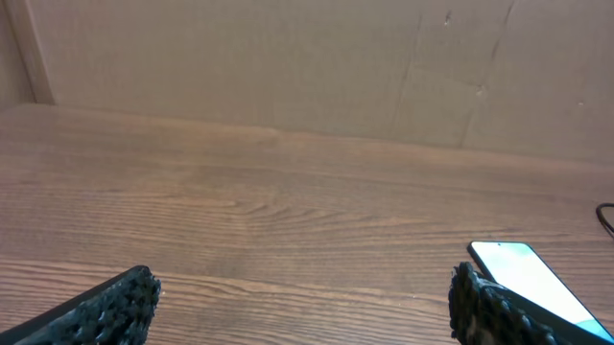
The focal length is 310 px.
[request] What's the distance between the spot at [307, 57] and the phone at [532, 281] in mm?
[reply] ~464 millimeters
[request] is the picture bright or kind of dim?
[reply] it's a bit dim, with soft, even light and muted colours.
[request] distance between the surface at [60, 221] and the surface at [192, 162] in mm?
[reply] ~182 millimeters
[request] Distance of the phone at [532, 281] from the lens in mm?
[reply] ~321 millimeters
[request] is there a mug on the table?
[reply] no, there's no mug in view.
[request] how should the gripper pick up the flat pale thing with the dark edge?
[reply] gently, by its edges
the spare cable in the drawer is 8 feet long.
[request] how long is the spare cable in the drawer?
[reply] the spare cable is 8 feet long.
